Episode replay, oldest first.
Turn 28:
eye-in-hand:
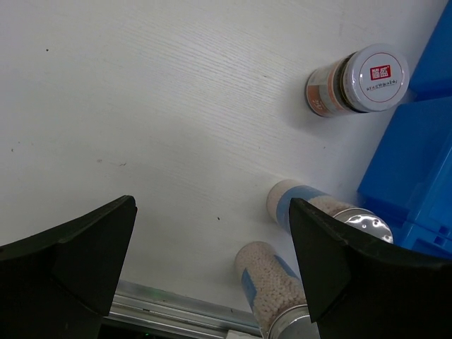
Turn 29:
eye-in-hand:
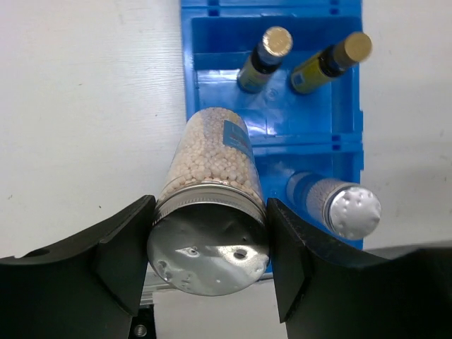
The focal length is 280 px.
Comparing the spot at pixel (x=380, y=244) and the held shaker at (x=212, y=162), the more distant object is the spot at pixel (x=380, y=244).
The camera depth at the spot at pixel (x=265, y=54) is 26.9 cm.
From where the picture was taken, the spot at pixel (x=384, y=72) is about 42.7 cm away.
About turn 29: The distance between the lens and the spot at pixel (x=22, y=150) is 40.3 cm.
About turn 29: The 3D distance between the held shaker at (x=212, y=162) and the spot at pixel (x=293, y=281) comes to 8.1 cm.
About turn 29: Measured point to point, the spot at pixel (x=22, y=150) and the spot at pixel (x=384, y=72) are 56.0 cm apart.
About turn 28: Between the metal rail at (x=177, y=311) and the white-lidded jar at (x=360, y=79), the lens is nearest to the white-lidded jar.
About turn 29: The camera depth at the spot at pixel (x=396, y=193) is 44.7 cm.
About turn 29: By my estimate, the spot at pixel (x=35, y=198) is 41.1 cm from the camera.
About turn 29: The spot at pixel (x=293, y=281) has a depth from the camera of 9.1 cm.
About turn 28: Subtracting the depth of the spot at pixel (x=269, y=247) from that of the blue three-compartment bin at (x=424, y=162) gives -6.6 cm.
